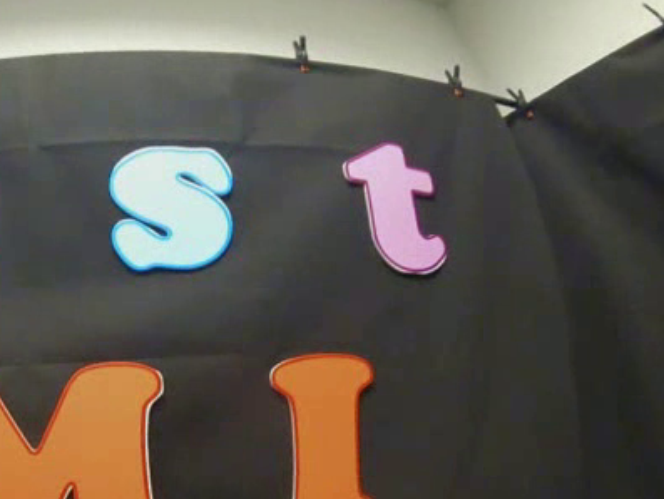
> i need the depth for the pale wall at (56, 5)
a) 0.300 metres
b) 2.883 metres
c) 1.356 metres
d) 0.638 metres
c)
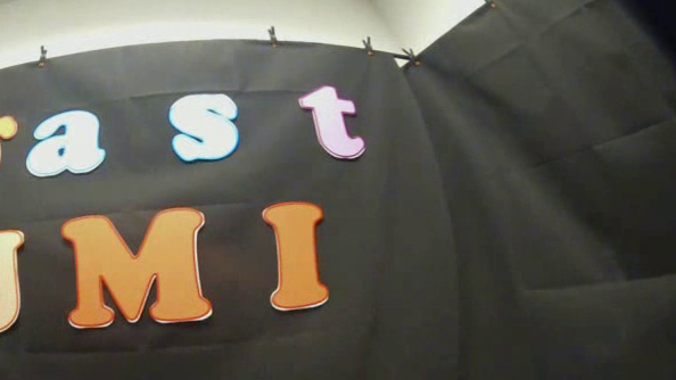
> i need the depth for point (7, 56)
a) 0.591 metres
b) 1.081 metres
b)
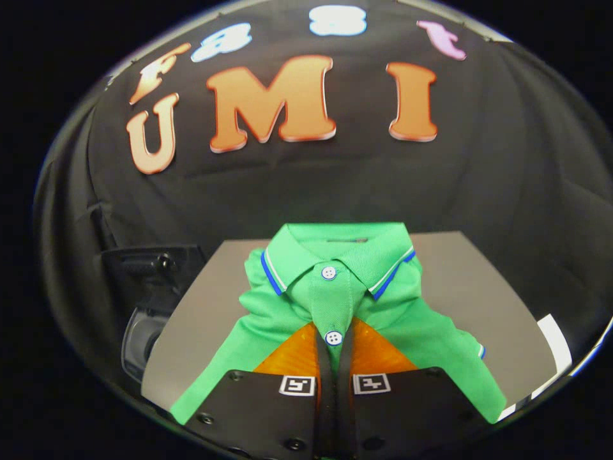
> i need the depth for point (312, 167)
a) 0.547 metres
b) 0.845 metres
a)
